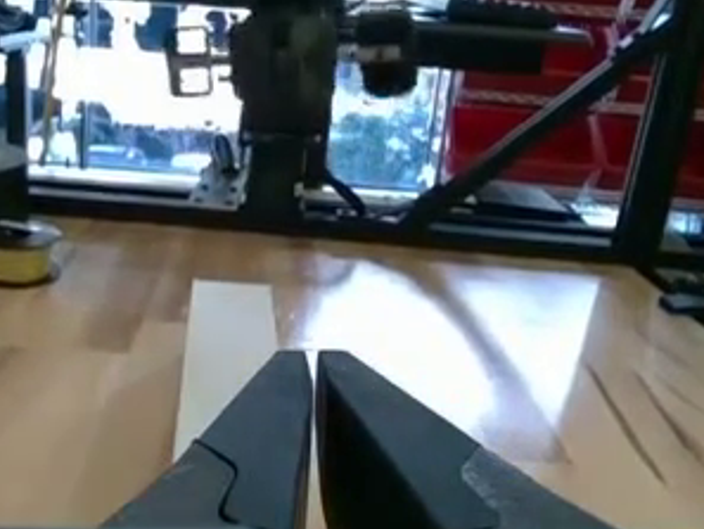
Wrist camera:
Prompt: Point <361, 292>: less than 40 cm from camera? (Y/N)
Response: N

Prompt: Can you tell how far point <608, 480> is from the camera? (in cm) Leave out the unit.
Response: 40.4

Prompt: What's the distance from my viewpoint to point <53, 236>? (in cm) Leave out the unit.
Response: 55.4

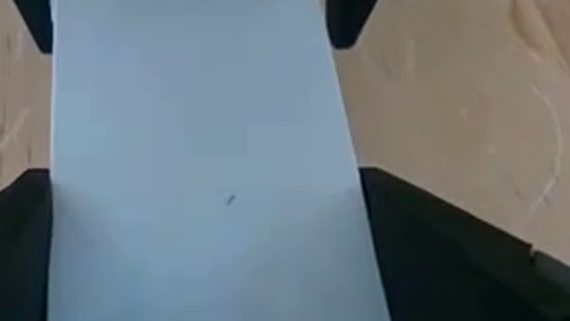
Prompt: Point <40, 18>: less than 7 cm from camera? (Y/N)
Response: N

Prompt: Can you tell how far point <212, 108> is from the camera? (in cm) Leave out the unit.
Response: 10.3

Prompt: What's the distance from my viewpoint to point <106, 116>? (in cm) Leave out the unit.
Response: 9.9

